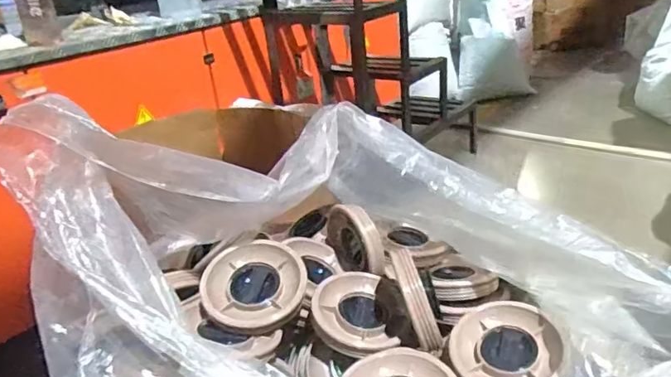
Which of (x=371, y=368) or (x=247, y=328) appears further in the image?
(x=247, y=328)

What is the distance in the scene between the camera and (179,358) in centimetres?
53.7

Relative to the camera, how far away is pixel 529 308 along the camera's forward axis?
61.6 centimetres

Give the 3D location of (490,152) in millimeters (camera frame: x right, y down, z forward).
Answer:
(754, -178, 2586)

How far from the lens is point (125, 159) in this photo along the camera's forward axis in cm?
59.5

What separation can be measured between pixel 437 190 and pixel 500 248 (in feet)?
0.384

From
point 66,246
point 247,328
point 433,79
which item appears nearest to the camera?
point 66,246

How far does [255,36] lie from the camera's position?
1.849m

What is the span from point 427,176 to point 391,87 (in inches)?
75.46

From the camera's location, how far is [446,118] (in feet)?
7.822

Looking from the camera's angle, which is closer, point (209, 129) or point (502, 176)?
point (209, 129)

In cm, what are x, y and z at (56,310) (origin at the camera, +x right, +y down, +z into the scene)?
(-29.4, 12.8, 60.6)

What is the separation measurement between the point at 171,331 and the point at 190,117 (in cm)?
116.5

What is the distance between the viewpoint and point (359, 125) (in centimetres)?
76.3

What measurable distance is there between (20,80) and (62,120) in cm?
88.8

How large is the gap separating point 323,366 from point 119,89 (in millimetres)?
1184

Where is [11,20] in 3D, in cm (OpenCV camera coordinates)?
(-83.0, -43.5, 143.9)

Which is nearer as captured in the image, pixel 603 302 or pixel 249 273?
pixel 603 302

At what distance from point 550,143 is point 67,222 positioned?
88.94 inches

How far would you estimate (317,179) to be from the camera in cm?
72.6

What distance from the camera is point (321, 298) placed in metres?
0.675

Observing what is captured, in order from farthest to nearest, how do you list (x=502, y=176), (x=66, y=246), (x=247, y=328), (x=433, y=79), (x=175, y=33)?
(x=502, y=176)
(x=433, y=79)
(x=175, y=33)
(x=247, y=328)
(x=66, y=246)

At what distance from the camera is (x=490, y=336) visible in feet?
2.008
